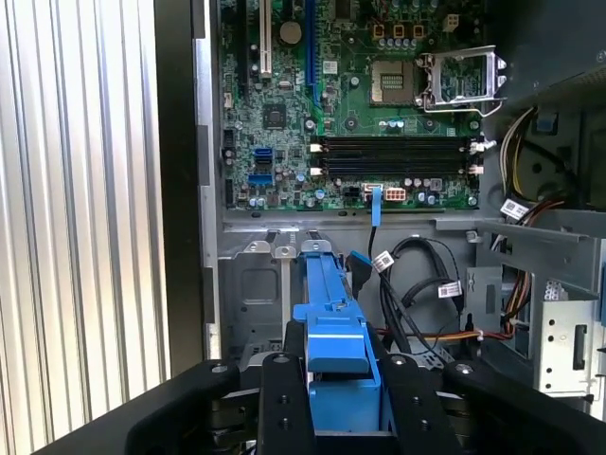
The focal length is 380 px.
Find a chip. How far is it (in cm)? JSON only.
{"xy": [275, 113], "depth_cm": 34.5}
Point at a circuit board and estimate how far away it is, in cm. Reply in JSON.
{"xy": [344, 80], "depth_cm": 34.5}
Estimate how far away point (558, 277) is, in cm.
25.7
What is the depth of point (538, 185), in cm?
37.2
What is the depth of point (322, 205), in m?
0.36
